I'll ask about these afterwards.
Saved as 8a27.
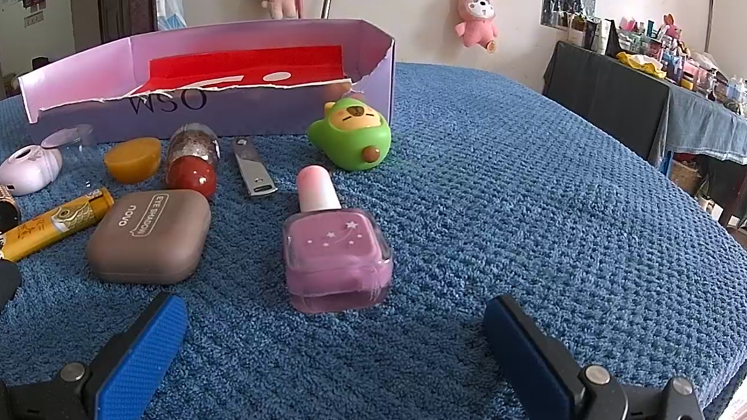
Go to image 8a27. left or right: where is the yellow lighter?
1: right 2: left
2
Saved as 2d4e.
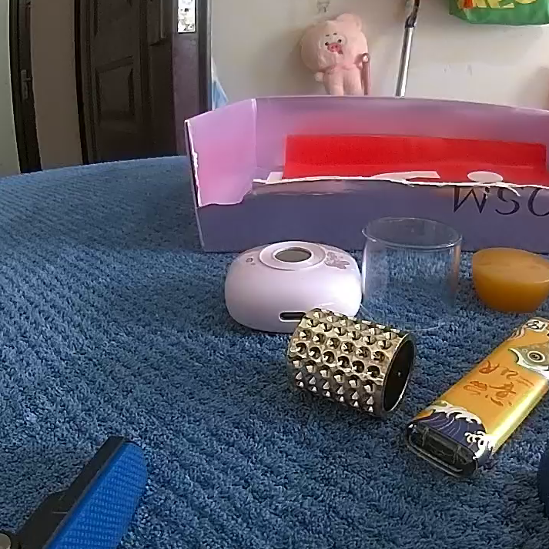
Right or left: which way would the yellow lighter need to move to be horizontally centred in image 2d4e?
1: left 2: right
1
